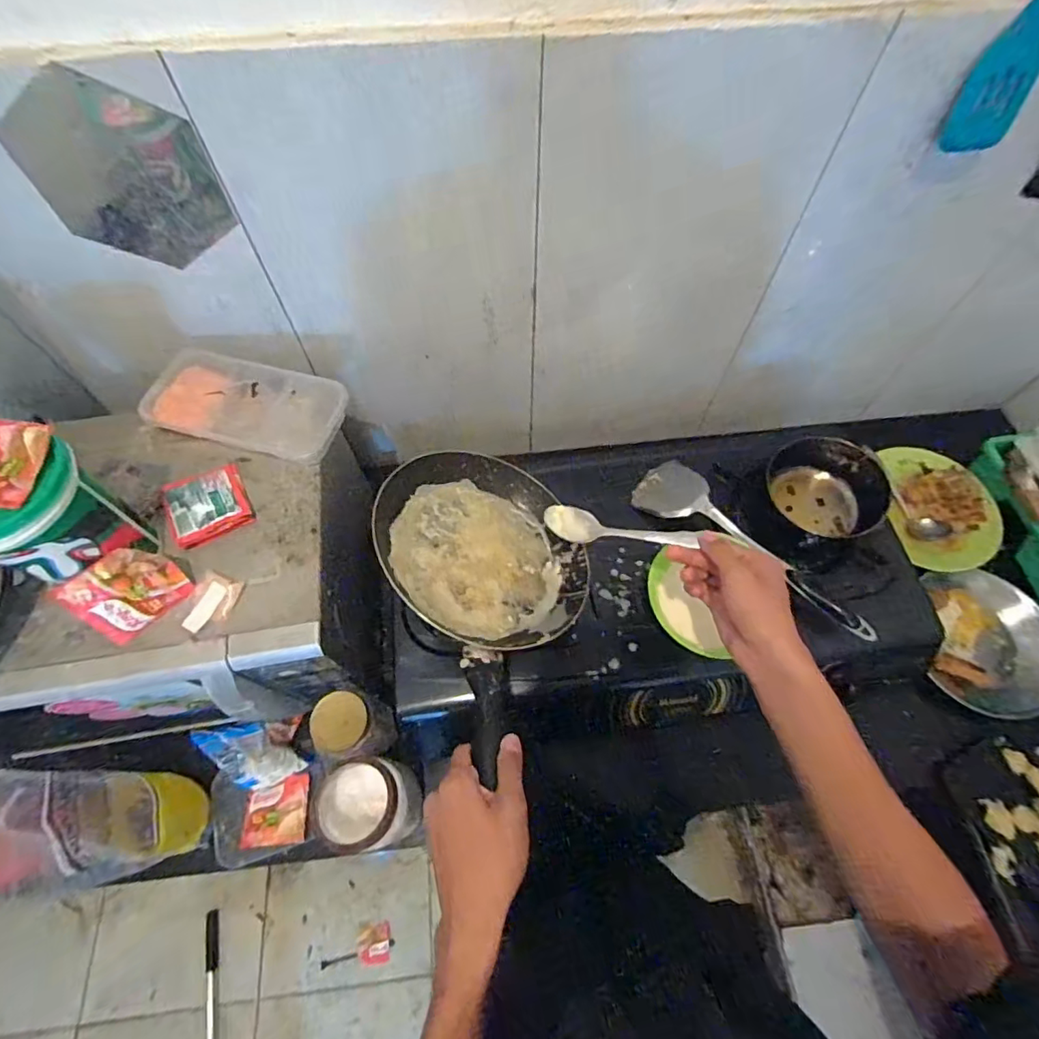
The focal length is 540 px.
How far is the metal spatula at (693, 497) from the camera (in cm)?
71.3
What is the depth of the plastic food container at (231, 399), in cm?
61.3
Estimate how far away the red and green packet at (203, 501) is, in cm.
56.5
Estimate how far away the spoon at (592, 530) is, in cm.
53.8
